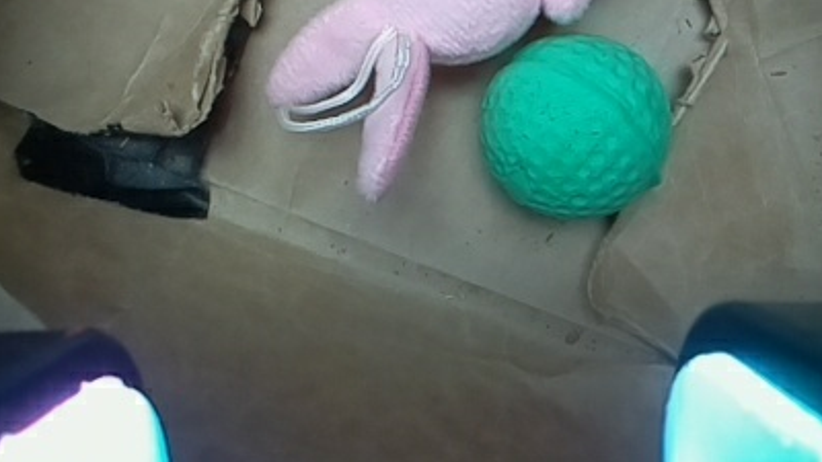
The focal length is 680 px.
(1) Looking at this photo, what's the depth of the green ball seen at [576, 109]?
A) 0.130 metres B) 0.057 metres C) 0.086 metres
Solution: A) 0.130 metres
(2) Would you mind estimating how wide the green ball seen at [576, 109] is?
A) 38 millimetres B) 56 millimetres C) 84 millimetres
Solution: A) 38 millimetres
